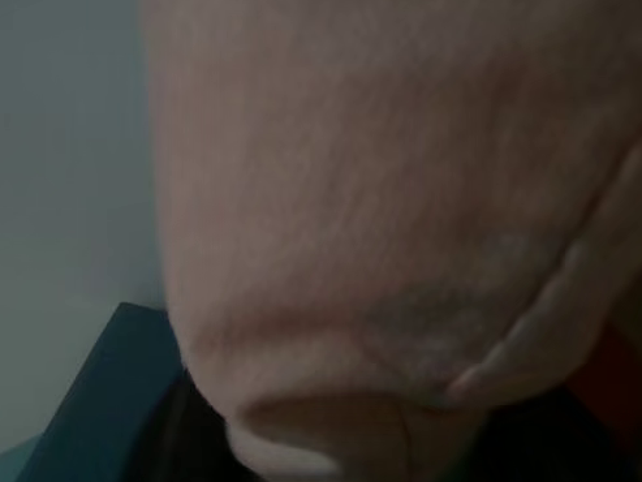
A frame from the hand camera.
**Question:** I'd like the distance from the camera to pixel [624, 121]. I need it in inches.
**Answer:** Approximately 2.4 in.

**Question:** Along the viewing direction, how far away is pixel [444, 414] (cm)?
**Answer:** 6.3 cm.

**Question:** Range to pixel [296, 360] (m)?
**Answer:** 0.059 m or so.

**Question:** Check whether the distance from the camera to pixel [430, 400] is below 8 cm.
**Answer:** yes

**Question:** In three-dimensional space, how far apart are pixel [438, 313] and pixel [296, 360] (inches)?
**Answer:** Looks like 0.7 in.

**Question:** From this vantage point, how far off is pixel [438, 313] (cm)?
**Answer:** Looks like 5.7 cm.

